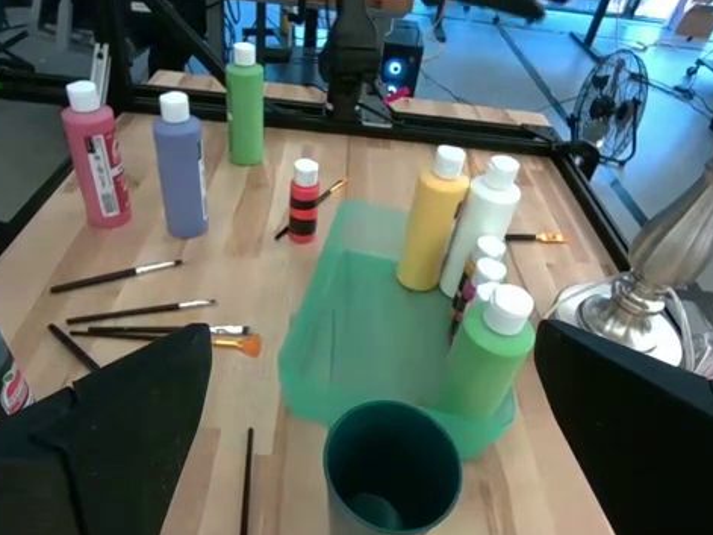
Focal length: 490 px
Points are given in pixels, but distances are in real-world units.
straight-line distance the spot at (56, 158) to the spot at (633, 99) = 2.890 m
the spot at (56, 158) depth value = 2.205 m
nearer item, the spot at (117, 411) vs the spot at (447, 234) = the spot at (117, 411)
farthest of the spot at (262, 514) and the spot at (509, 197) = the spot at (509, 197)
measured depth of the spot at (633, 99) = 2.587 m
